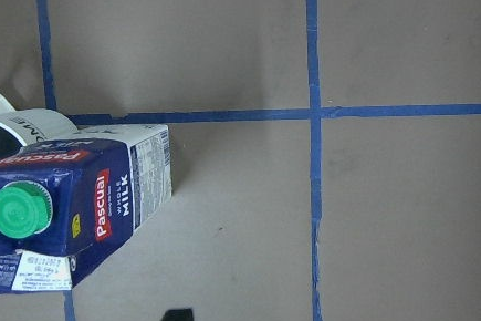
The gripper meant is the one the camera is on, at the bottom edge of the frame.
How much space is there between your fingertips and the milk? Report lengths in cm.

20.2

